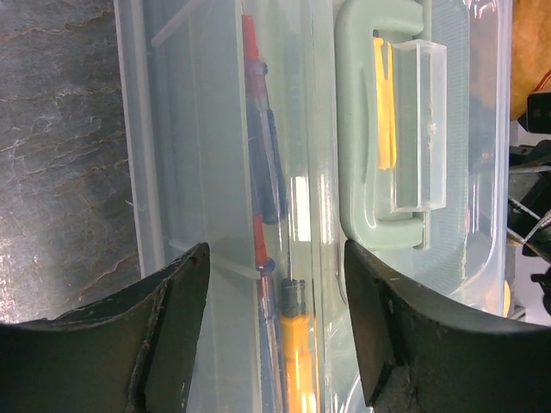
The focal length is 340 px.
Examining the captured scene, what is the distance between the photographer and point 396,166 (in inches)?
6.36

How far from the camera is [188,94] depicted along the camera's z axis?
143 mm

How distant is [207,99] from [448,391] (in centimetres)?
12.1

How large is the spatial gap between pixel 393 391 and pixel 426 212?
0.11 meters

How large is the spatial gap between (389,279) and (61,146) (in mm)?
267

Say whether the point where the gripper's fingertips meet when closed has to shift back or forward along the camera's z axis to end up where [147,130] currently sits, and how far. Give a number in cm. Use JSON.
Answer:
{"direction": "forward", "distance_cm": 1.9}

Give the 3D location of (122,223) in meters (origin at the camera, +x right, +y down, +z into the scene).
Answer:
(-0.135, 0.014, 0.288)

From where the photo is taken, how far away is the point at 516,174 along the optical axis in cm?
29.1

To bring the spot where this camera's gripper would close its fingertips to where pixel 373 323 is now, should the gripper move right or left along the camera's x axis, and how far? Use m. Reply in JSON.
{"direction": "right", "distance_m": 0.030}

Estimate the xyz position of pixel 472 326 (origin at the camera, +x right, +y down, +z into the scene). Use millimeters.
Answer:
(35, 22, 61)

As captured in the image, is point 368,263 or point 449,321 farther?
point 368,263

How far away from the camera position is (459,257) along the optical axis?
0.673ft

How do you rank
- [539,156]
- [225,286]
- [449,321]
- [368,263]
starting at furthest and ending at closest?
[539,156], [225,286], [368,263], [449,321]

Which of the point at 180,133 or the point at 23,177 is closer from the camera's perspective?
the point at 180,133

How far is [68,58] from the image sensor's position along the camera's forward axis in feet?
0.85

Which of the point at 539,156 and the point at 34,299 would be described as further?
the point at 539,156

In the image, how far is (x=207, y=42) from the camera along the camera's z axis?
0.13 metres

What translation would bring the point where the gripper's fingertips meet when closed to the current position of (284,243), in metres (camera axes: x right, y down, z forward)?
(0.004, -0.005, -0.018)

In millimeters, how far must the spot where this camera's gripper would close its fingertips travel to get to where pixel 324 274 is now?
23

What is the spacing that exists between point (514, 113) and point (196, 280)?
590 mm

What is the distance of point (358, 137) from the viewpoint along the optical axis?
0.14 m

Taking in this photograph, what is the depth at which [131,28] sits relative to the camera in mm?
161

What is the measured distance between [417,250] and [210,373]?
12.1cm

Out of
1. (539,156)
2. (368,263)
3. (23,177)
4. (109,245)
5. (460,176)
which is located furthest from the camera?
(539,156)

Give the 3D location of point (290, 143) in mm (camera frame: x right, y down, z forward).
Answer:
(4, -24, 127)

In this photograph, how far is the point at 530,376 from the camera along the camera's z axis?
0.04m

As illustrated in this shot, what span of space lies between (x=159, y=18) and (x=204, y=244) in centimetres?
10.4
